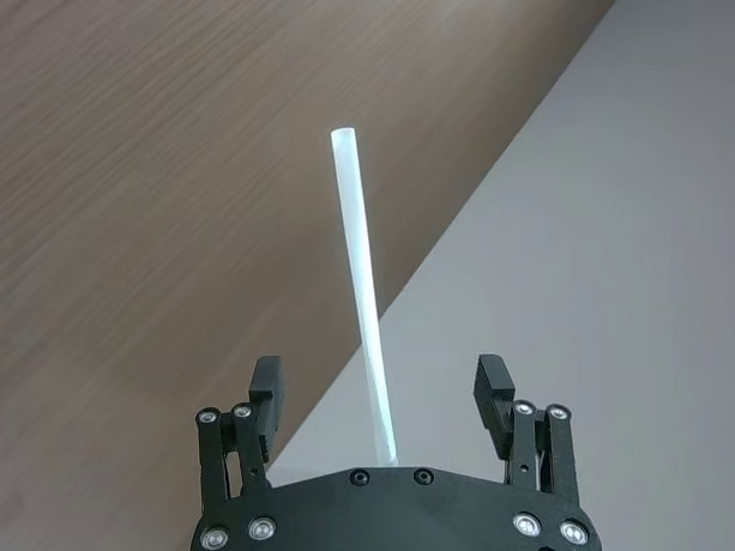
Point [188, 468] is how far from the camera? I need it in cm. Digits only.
55.4

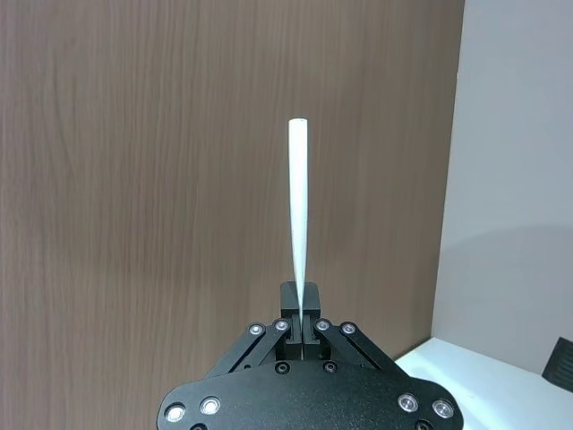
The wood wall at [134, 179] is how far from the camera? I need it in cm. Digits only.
27.0

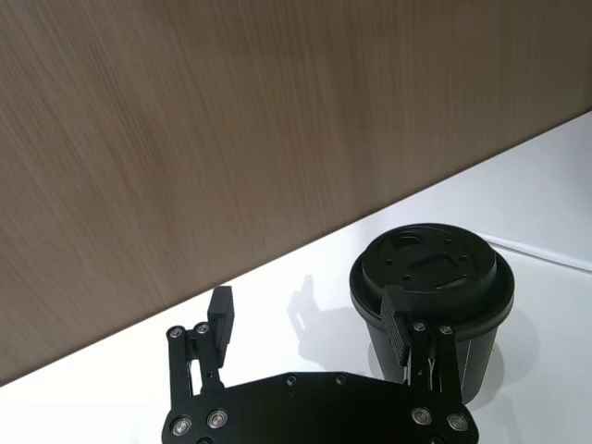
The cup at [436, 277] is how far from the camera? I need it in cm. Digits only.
18.2

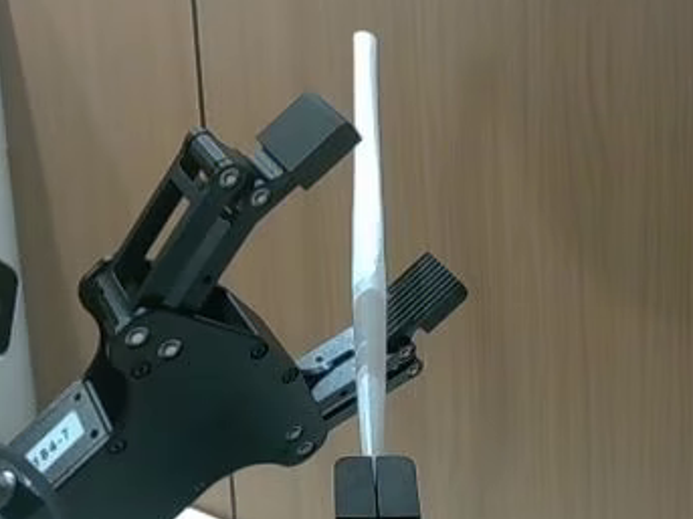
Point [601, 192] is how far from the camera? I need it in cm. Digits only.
42.3

